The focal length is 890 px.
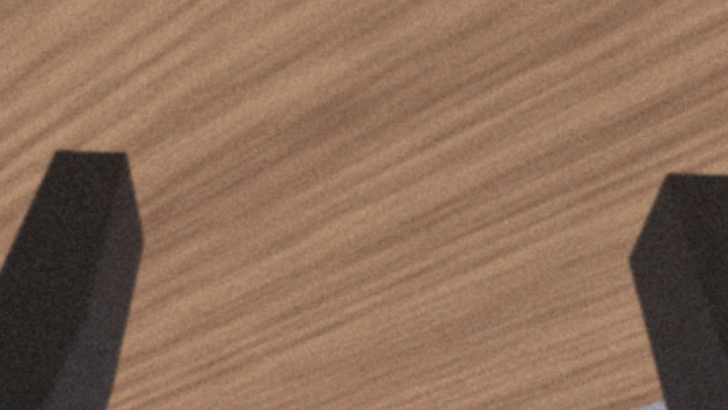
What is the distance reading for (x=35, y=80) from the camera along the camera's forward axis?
24.4 centimetres

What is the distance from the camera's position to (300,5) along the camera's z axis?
0.228 m

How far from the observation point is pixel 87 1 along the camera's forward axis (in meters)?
0.224

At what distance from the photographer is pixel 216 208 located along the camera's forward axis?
0.947ft

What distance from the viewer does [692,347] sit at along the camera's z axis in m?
0.094

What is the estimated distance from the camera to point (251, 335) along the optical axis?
34.7cm

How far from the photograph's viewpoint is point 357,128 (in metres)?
0.263
